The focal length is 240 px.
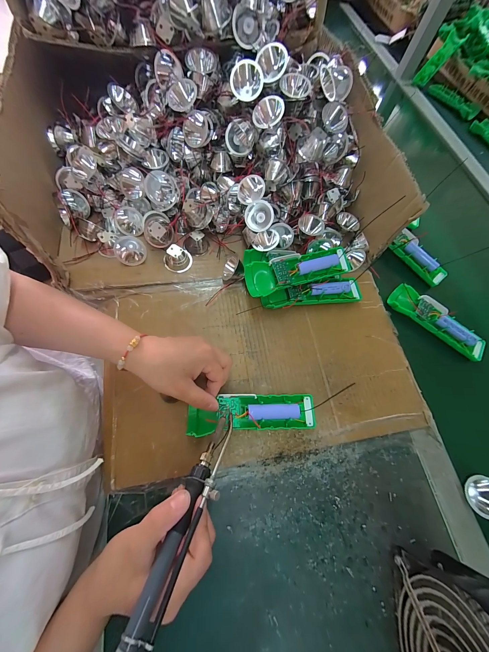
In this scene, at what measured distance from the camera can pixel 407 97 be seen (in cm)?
63.2

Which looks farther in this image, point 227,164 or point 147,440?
point 227,164

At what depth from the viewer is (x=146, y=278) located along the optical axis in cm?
35.8

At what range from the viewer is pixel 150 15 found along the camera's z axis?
11.49 inches

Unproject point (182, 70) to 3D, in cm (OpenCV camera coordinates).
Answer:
(-8.4, -34.4, 31.9)

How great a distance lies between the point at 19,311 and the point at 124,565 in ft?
0.790

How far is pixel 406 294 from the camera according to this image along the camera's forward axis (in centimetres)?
38.4

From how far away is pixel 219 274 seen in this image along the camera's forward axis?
1.239 feet

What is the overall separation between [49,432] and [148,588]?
0.147 metres

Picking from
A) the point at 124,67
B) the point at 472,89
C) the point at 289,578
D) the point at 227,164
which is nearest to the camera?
the point at 289,578

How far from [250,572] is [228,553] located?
0.094 feet

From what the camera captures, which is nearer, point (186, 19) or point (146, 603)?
point (146, 603)

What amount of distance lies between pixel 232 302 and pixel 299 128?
267mm

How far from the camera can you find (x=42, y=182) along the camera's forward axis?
1.112 feet

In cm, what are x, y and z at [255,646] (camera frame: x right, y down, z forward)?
(1.0, 31.6, 23.3)

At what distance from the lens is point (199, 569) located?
18.5 cm

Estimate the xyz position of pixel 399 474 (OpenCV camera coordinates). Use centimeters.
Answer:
(19.3, 18.5, 29.5)

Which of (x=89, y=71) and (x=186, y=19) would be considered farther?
(x=89, y=71)

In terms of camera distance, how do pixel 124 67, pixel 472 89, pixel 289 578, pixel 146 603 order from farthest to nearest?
1. pixel 472 89
2. pixel 124 67
3. pixel 289 578
4. pixel 146 603

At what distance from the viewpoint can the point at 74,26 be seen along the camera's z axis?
294 millimetres

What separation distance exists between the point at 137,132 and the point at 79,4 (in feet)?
0.390

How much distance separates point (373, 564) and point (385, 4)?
4.039ft

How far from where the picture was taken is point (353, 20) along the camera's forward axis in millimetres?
702
